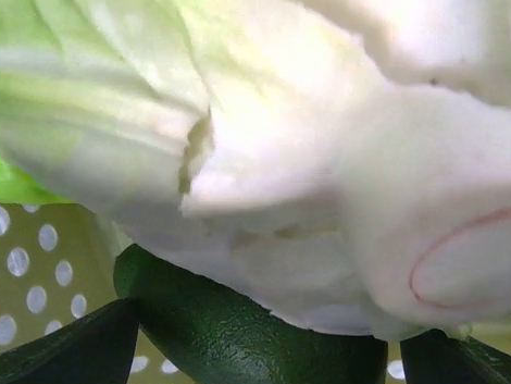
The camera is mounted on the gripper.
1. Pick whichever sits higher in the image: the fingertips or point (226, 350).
the fingertips
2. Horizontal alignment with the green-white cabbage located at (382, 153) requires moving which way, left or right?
right
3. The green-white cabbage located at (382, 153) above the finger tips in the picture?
yes
